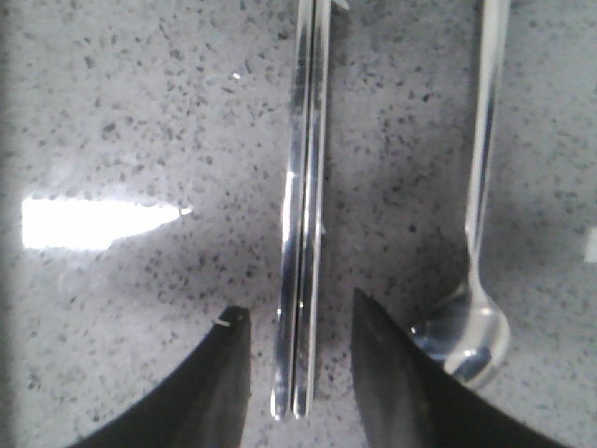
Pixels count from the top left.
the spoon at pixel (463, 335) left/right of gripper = Right.
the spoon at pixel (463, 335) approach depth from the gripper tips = 4 centimetres.
